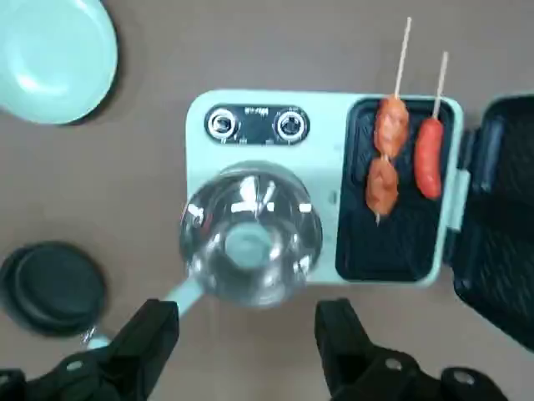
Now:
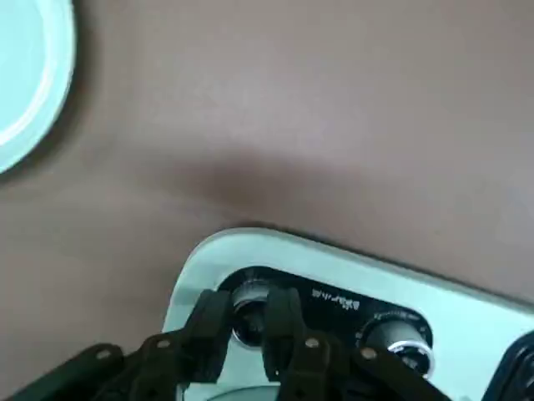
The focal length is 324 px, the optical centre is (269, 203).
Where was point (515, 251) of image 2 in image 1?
[363, 76]
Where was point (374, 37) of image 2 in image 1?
out of view
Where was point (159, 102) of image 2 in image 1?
[160, 51]
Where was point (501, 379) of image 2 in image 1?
[351, 130]
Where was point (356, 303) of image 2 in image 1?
[266, 109]
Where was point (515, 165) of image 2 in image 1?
[347, 29]
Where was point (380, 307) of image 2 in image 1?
[279, 108]
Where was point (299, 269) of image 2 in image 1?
[238, 100]
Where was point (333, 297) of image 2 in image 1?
[255, 109]
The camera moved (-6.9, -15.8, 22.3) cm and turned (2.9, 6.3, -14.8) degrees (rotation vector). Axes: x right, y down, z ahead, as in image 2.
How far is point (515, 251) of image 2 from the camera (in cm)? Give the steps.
In image 1: (363, 76)
Lens distortion: small
Without the rotation = (363, 76) rotated by (-2.9, -6.3, 14.8) degrees = (350, 120)
Shift in x = 350 - 515 = -165 px
Pixels from centre = 350 - 269 = 81 px
Depth = (focal length * move right - pixels from centre * move ahead) / shift = (324 * (-6.9) - 81 * 22.3) / (-165) = (-2235.6 - 1806.3) / (-165) = -4041.9 / (-165) = 24.5 cm
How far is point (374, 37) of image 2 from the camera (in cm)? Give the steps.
In image 1: out of view, so can't triangulate
Estimated depth: about 21.6 cm
